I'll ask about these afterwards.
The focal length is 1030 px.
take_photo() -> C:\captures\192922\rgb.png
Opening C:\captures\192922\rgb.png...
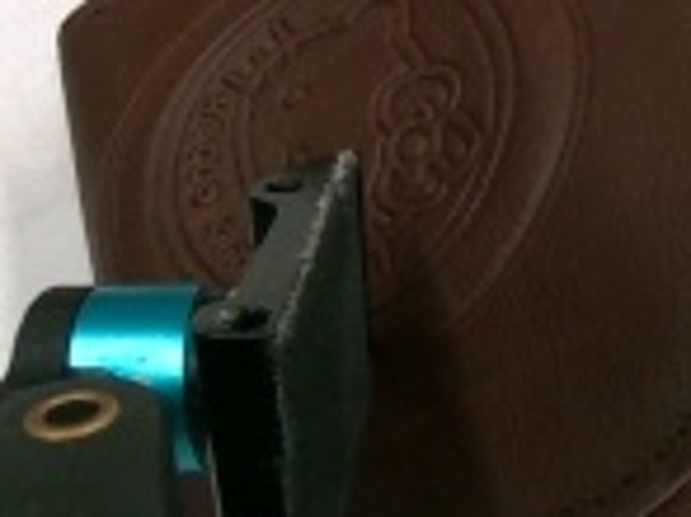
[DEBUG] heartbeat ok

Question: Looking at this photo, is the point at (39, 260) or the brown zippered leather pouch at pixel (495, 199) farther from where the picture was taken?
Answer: the point at (39, 260)

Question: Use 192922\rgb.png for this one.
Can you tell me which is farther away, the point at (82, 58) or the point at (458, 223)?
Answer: the point at (82, 58)

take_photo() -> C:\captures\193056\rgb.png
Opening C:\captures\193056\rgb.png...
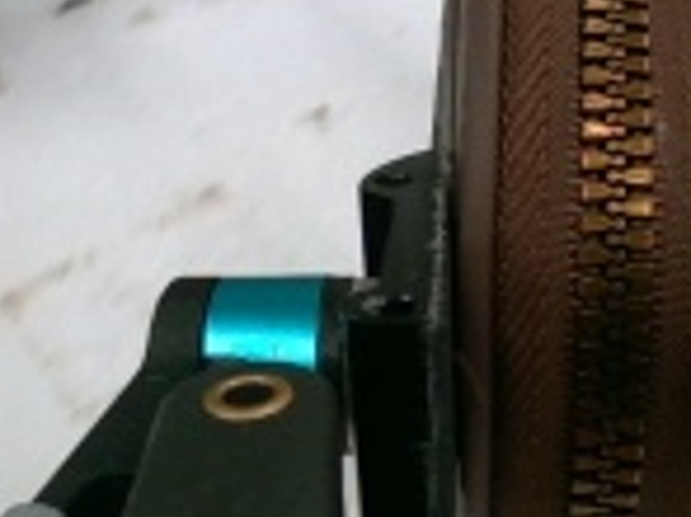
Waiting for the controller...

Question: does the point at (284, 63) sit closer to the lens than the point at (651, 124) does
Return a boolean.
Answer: false

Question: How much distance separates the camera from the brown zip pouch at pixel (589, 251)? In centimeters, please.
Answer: 9 cm

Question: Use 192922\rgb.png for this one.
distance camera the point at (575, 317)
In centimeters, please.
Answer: 10 cm

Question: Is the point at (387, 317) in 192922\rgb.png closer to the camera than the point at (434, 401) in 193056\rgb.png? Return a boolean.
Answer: false

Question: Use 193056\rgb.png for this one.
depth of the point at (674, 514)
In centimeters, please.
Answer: 9 cm

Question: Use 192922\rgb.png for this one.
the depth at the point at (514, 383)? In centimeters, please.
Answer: 10 cm

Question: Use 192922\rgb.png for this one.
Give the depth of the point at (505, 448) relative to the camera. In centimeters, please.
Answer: 10 cm

